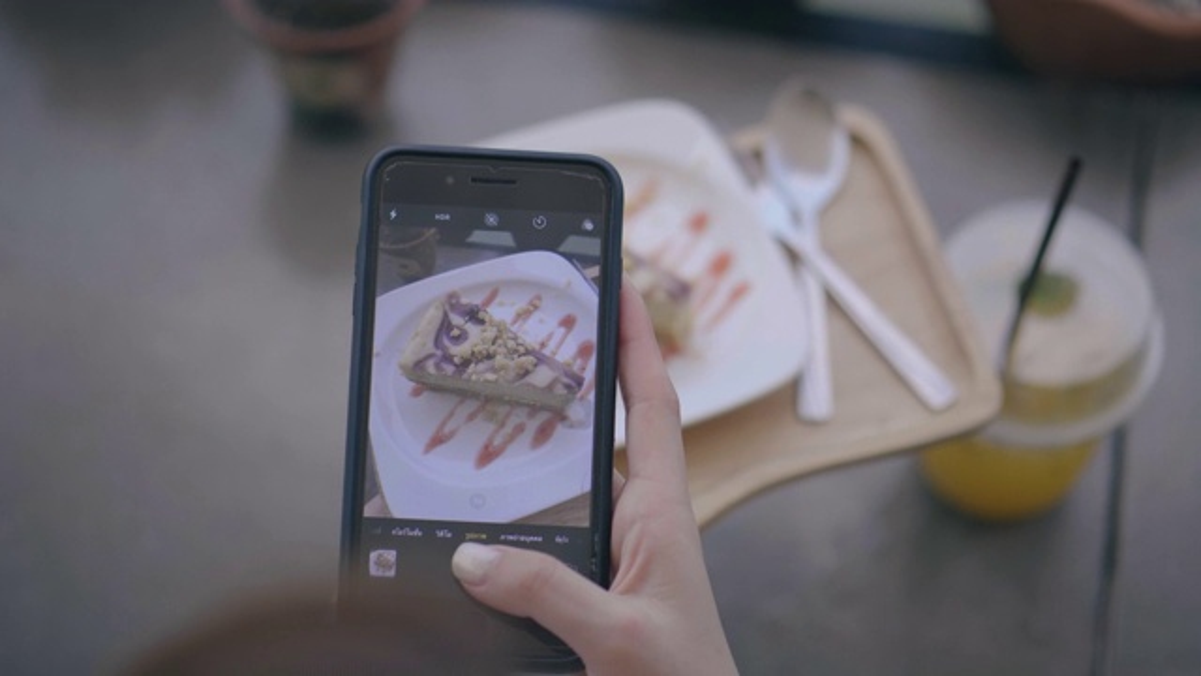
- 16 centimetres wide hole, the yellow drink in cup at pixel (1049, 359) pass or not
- yes
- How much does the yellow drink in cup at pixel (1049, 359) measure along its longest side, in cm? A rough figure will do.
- 16 centimetres
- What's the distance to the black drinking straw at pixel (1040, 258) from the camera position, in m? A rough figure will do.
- 0.85 metres
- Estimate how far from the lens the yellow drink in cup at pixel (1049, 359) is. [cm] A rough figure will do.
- 93 centimetres
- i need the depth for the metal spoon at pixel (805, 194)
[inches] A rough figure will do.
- 35 inches
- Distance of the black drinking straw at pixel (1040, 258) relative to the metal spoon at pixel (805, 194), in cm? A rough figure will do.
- 11 centimetres
